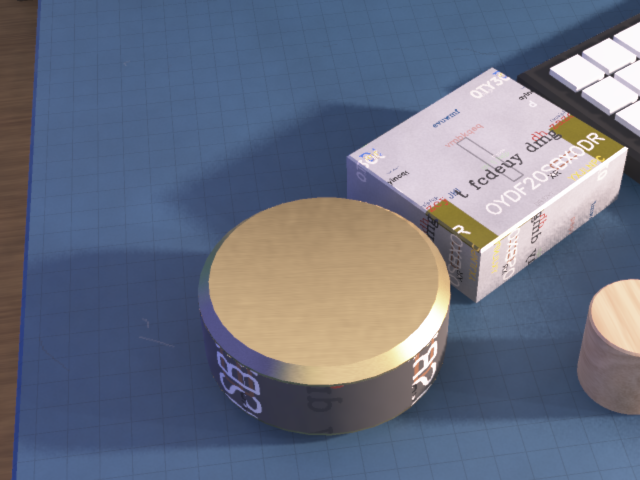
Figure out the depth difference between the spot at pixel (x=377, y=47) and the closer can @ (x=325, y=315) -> Approx. 160 millimeters
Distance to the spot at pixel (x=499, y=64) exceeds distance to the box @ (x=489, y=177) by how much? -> Approx. 93 millimeters
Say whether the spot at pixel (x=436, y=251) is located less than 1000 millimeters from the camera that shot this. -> Yes
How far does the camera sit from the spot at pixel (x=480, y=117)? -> Approx. 465 millimeters
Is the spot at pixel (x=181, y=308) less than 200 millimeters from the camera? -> No
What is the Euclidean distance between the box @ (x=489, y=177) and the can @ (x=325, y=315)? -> Approx. 95 millimeters
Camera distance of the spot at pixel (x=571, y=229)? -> Approx. 455 millimeters
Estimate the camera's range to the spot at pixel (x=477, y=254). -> Approx. 416 millimeters
